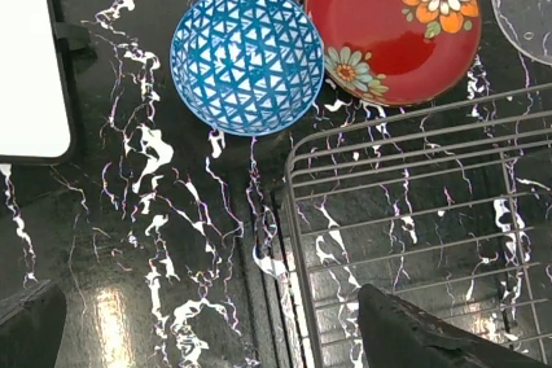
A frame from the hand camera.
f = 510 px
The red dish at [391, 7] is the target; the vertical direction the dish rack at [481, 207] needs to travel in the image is up.
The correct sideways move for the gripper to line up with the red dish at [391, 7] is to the right.
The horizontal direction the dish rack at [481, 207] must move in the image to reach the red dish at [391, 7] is left.
